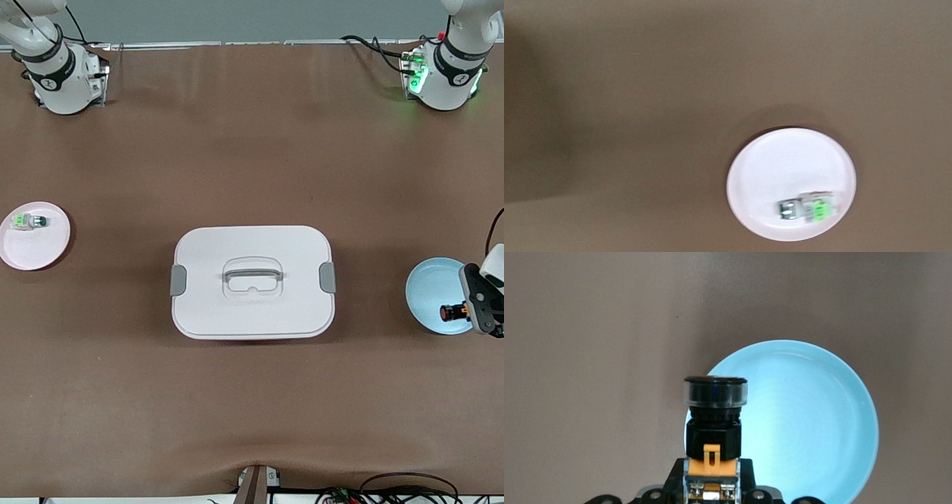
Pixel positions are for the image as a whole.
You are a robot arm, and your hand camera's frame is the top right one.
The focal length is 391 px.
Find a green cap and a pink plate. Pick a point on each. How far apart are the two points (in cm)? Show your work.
Green cap: at (806, 208), depth: about 56.8 cm
Pink plate: at (776, 167), depth: about 56.3 cm
Gap in the image plane: about 7.4 cm
Depth gap = 56.8 - 56.3 = 0.5 cm
Distance = sqrt(gap in the image plane^2 + depth gap^2) = sqrt(7.4^2 + 0.5^2) = 7.4 cm
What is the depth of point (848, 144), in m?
0.557
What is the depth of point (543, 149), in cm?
55.2
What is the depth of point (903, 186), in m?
0.586
